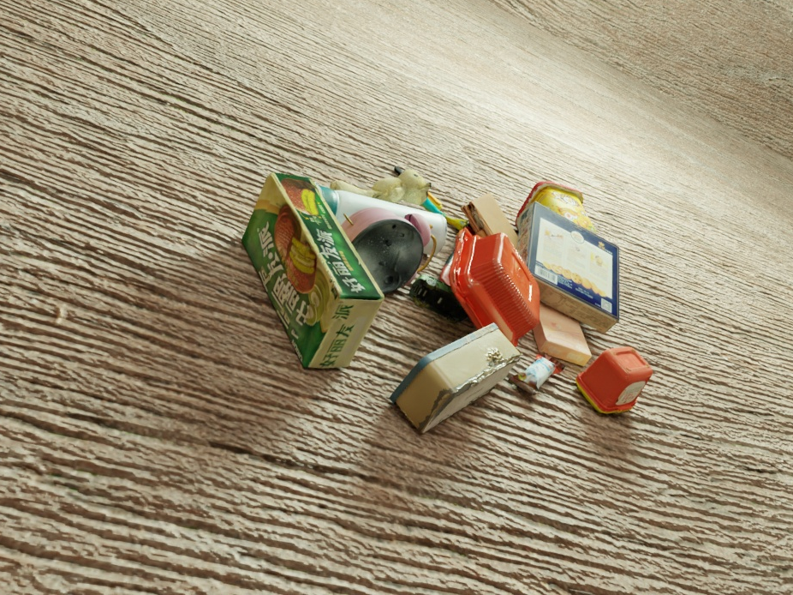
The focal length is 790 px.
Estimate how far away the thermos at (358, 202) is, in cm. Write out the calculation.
Edges: (324, 200), (446, 236)
Physical size across the view ~ 18.9 cm
Apparent size = sqrt((446 - 324)**2 + (236 - 200)**2) = 127 px
Depth = focal length * physical size / apparent size = 790 * 18.9 / 127 = 117.6 cm
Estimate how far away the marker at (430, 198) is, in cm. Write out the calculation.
Edges: (393, 166), (442, 213)
Physical size across the view ~ 12.0 cm
Apparent size = sqrt((442 - 393)**2 + (213 - 166)**2) = 68 px
Depth = focal length * physical size / apparent size = 790 * 12.0 / 68 = 139.4 cm
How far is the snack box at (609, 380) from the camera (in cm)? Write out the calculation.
Edges: (590, 404), (641, 356)
Physical size across the view ~ 10.3 cm
Apparent size = sqrt((641 - 590)**2 + (404 - 356)**2) = 70 px
Depth = focal length * physical size / apparent size = 790 * 10.3 / 70 = 116.2 cm
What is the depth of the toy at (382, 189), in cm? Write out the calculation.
Edges: (330, 183), (428, 194)
Physical size across the view ~ 15.4 cm
Apparent size = sqrt((428 - 330)**2 + (194 - 183)**2) = 99 px
Depth = focal length * physical size / apparent size = 790 * 15.4 / 99 = 122.9 cm
